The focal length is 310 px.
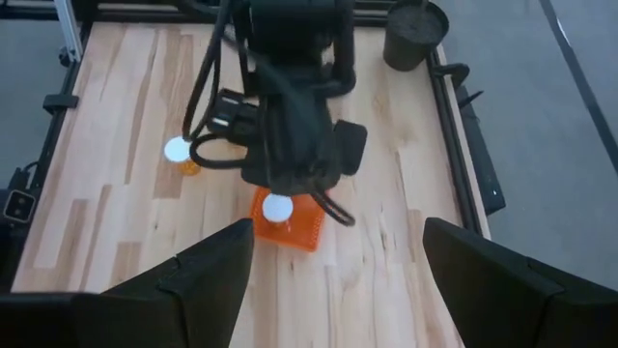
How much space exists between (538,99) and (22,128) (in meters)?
2.254

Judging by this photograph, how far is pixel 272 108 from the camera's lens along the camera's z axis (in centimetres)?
23.9

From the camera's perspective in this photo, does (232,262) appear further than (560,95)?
No

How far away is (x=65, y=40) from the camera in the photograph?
64.8cm

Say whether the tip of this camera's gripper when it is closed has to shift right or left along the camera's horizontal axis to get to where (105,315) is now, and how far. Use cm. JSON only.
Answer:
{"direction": "left", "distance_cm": 3.8}

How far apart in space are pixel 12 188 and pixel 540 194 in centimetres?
192.5

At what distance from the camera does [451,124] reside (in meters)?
0.610

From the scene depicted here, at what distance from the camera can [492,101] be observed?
1757mm

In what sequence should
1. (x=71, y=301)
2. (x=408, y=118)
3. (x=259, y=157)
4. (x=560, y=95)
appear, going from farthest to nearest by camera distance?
(x=560, y=95)
(x=408, y=118)
(x=259, y=157)
(x=71, y=301)

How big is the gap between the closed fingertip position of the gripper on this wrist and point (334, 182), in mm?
142

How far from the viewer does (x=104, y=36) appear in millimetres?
661

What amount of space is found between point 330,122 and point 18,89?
0.818 m

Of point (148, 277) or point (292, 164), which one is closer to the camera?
point (148, 277)

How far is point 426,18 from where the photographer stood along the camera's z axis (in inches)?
23.92

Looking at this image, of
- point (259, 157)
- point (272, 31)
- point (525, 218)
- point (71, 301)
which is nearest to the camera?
point (71, 301)

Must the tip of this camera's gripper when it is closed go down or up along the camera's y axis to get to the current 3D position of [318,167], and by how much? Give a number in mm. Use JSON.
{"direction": "up", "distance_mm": 24}

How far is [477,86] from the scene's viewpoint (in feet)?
5.878

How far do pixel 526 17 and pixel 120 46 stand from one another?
2429 millimetres

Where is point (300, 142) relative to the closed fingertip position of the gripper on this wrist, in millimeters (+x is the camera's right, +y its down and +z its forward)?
(-17, -42, 115)

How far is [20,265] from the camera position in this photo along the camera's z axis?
1.559 feet

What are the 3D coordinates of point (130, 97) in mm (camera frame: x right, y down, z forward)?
(-349, -153, 605)

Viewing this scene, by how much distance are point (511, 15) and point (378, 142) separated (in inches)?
83.75

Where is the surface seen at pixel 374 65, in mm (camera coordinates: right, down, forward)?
(138, -238, 674)

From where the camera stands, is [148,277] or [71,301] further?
[148,277]

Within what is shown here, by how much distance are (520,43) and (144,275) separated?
97.85 inches

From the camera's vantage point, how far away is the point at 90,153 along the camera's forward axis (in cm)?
55.5

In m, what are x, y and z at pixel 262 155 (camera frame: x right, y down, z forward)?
(-0.049, -0.021, 0.322)
